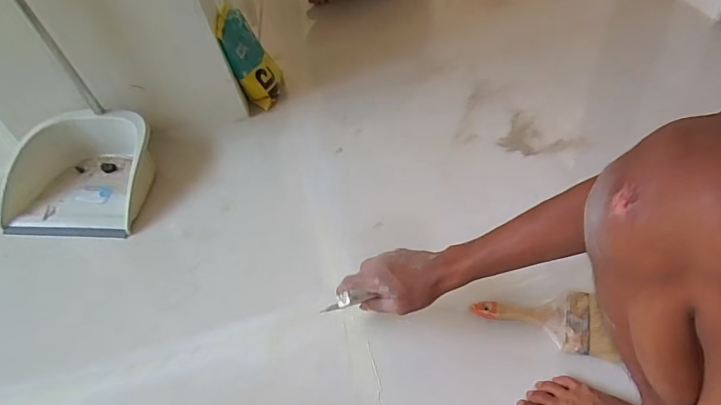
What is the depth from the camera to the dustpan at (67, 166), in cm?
86.2
